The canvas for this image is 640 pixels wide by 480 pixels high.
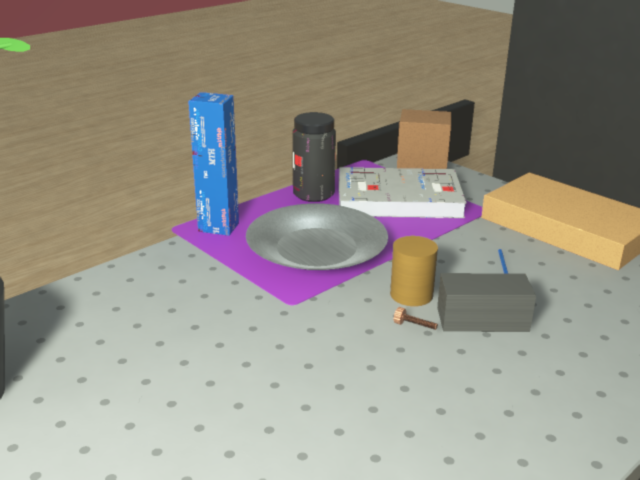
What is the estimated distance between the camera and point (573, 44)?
4.478ft

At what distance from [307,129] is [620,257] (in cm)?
45.3

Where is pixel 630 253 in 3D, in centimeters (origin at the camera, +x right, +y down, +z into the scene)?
(40.1, 1.7, 98.3)

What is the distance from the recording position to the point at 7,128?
139.87 inches

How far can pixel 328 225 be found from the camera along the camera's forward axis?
41.67 inches

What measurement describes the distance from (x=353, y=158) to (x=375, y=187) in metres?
1.670

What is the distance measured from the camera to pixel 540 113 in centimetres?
145.9

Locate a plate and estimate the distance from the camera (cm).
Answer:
(316, 236), 103.4 cm

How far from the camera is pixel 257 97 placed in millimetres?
4007

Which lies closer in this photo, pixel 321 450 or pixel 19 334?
pixel 321 450

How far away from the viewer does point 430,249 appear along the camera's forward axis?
2.882 ft

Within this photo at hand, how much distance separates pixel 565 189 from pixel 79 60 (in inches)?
160.64

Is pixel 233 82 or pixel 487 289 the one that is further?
pixel 233 82

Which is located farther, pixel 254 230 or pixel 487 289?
pixel 254 230

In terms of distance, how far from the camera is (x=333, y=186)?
3.748 ft

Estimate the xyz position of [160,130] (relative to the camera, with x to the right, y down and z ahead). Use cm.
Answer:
(-74.4, -51.0, 355.0)

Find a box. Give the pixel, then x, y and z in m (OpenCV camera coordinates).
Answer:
(567,219), at (0.331, -0.027, 1.018)

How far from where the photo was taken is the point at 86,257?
2487 millimetres

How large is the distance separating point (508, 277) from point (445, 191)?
11.18 inches
